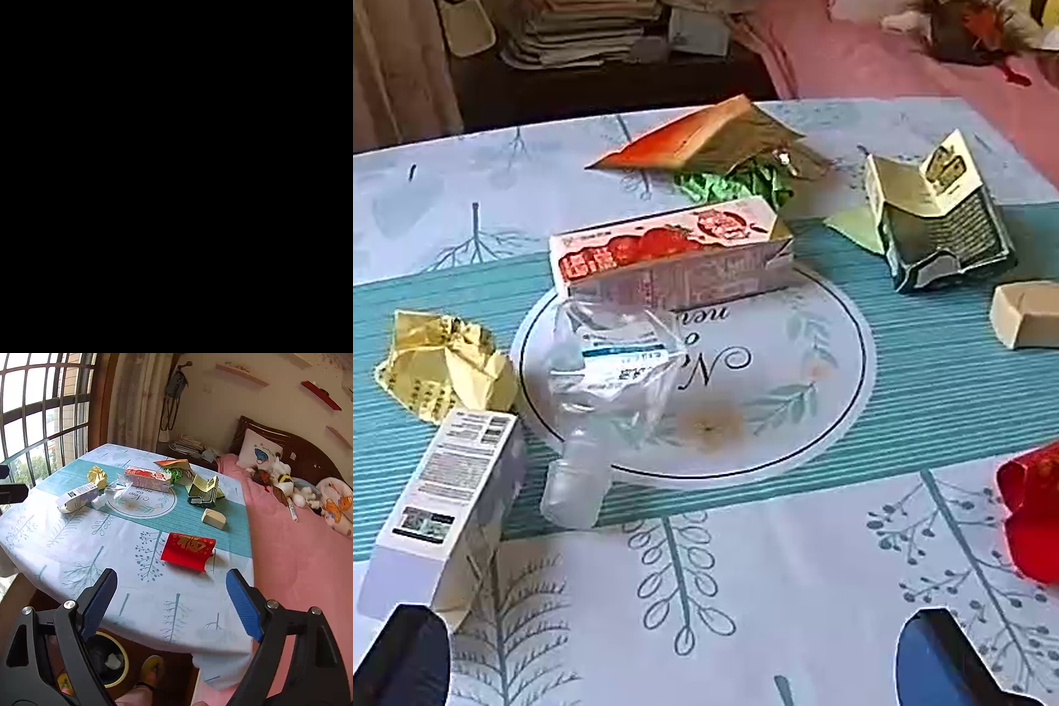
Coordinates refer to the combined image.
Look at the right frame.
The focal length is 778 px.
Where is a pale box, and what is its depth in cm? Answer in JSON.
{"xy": [450, 517], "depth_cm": 30.9}
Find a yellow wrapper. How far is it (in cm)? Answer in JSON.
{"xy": [446, 366], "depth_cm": 37.6}
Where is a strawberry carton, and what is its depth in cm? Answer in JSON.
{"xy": [671, 252], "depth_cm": 42.5}
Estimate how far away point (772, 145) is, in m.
0.509
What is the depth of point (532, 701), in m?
0.291
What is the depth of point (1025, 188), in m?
0.547
